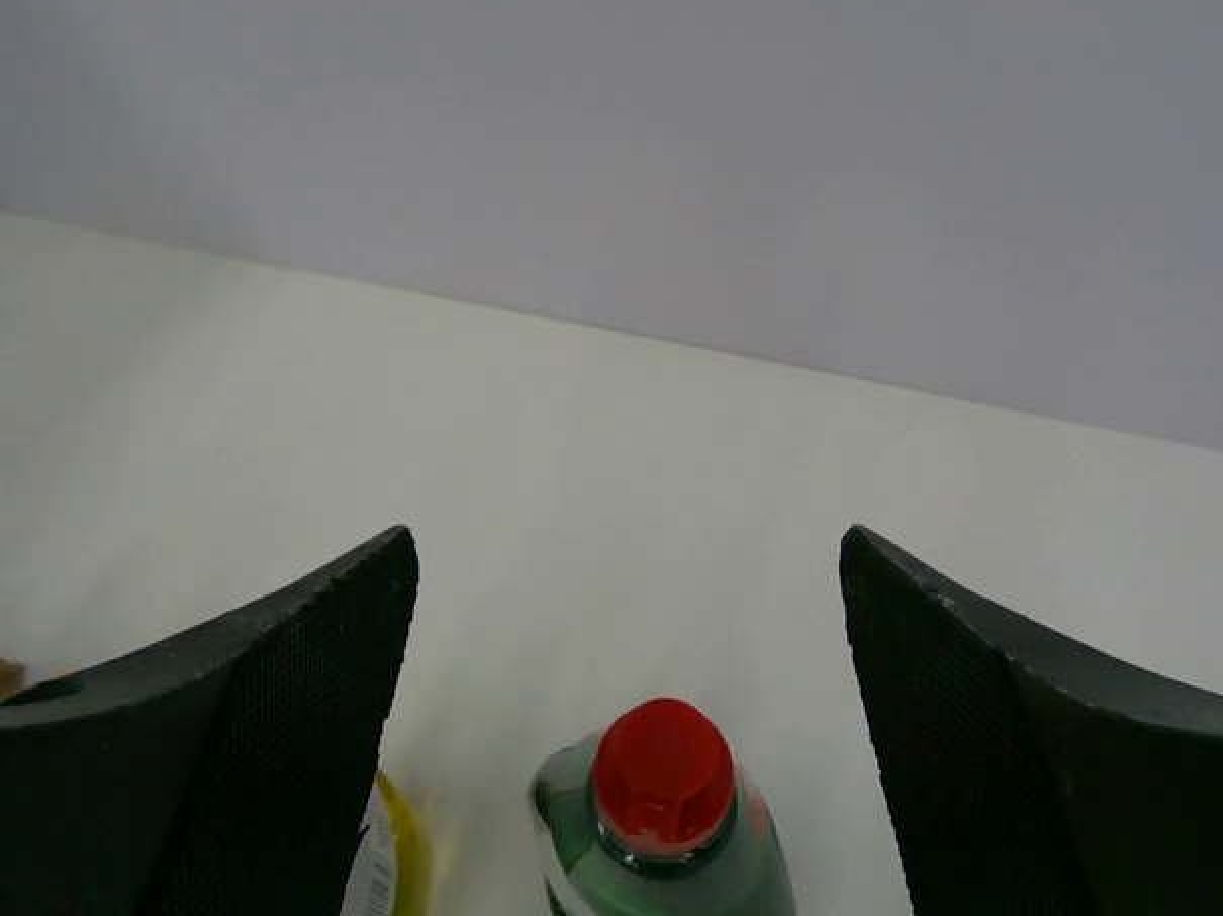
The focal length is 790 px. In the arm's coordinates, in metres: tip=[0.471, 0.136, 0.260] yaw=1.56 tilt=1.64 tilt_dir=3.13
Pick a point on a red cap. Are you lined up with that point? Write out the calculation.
Red cap: pixel (662, 769)
Going straight down, the gripper lands at: (647, 891)
Gap right in the picture ≈ 0.005 m
Gap up in the picture ≈ -0.026 m (as if seen from straight overhead; perspective puts the point's pixel above the landing spot)
Picture right, in the arm's axes = (cos(yaw), sin(yaw)) = (cos(1.56), sin(1.56)) = (0.011, 1.000)
Picture up, in the arm's axes = (-sin(yaw), cos(yaw)) = (-1.000, 0.011)
Move = gap right · picture right + gap up · picture up = 0.005 · (0.011, 1.000) + (-0.026) · (-1.000, 0.011) = (0.026, 0.005) m
Goal = tip + move = (0.471, 0.136) + (0.026, 0.005) = (0.497, 0.141) m
Distance to move = √(0.026² + 0.005²) = 0.026 m
Lined up (within 0.02 m)? 0.026 ≥ 0.02, so no
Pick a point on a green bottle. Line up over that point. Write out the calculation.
Green bottle: pixel (653, 826)
Going straight down, the gripper lands at: (647, 891)
Gap right in the picture ≈ 0.003 m
Gap up in the picture ≈ -0.035 m (as if seen from straight overhead; perspective puts the point's pixel above the landing spot)
Picture right, in the arm's axes = (cos(yaw), sin(yaw)) = (cos(1.56), sin(1.56)) = (0.011, 1.000)
Picture up, in the arm's axes = (-sin(yaw), cos(yaw)) = (-1.000, 0.011)
Move = gap right · picture right + gap up · picture up = 0.003 · (0.011, 1.000) + (-0.035) · (-1.000, 0.011) = (0.035, 0.003) m
Goal = tip + move = (0.471, 0.136) + (0.035, 0.003) = (0.506, 0.139) m
Distance to move = √(0.035² + 0.003²) = 0.035 m
Already lined up (within 0.02 m)? 0.035 ≥ 0.02, so no
